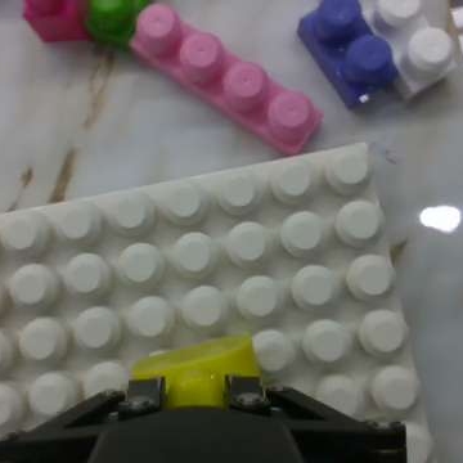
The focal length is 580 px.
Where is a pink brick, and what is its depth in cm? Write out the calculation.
Pixel: (275, 113)
Edge pixels: (207, 102), (237, 57)
Apparent size = √((237 − 207)² + (102 − 57)²) = 54 px
Actual size ≈ 3.2 cm
Distance from the camera = focal length × actual size / apparent size = 580 × 3.2 / 54 = 34.4 cm
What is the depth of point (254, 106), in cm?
34.3
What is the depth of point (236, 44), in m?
0.378
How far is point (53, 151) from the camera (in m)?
0.378
